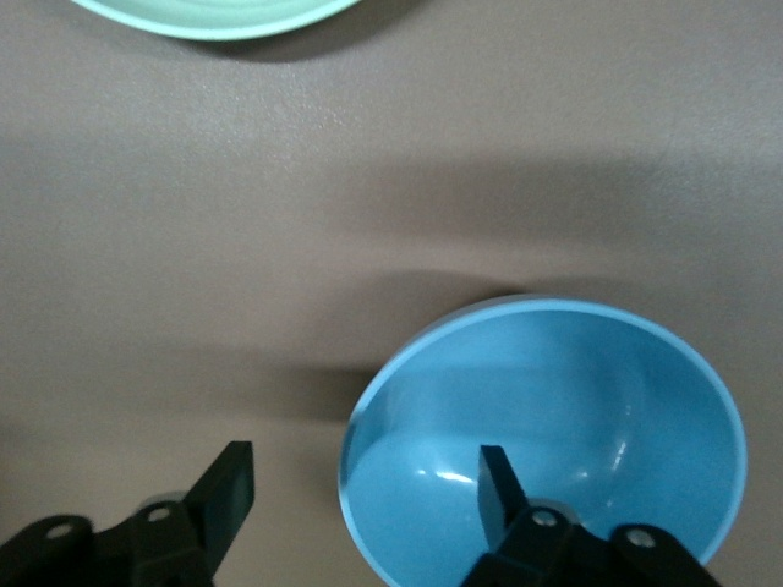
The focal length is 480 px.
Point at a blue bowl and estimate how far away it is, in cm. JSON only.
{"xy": [563, 415], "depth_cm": 20.7}
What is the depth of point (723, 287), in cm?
19.2
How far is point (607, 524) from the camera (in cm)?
19.5
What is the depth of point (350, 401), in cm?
21.5
